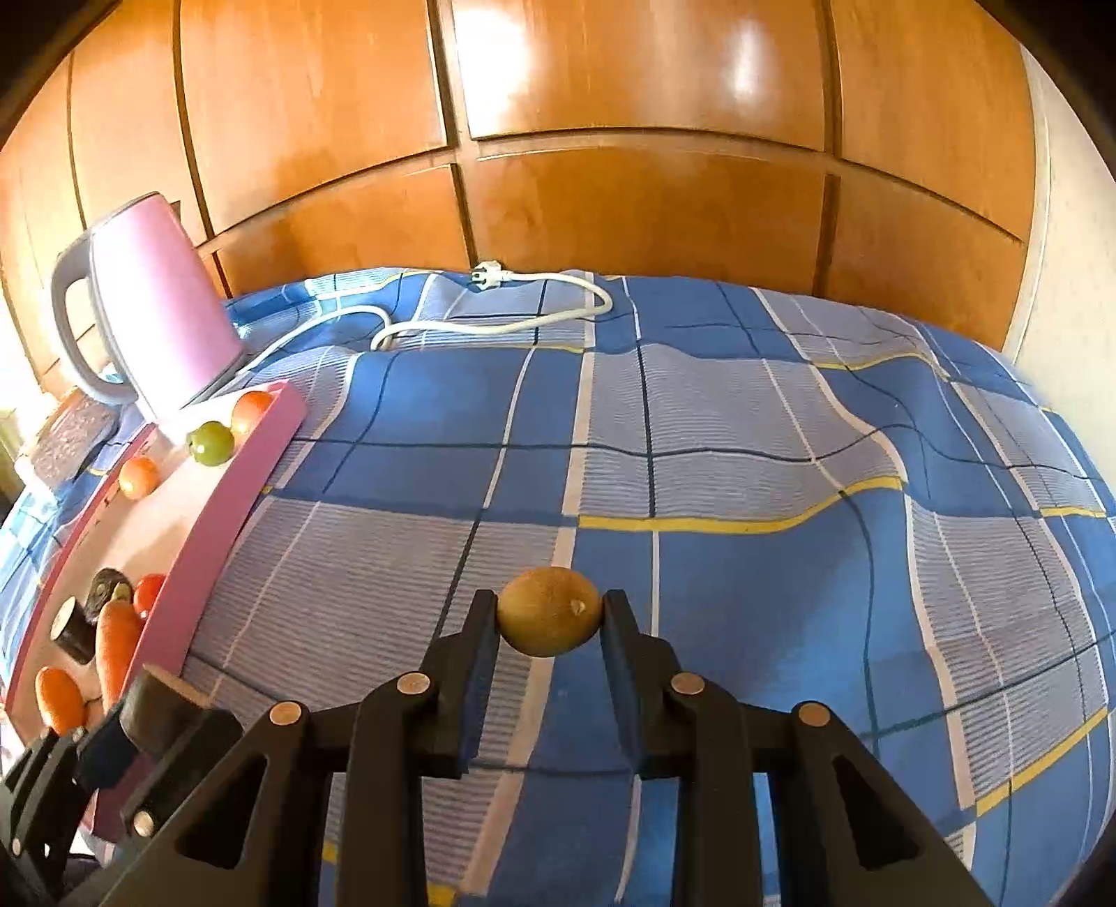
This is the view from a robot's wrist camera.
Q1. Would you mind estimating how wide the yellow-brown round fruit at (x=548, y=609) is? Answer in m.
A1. 0.028 metres, roughly.

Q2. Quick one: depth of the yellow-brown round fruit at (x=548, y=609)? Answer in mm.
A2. The camera is 106 millimetres from the yellow-brown round fruit at (x=548, y=609).

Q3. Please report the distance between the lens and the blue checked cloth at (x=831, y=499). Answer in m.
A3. It's about 0.175 metres away.

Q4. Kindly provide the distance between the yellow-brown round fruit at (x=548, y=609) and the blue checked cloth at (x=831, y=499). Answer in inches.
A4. About 6.1 inches apart.

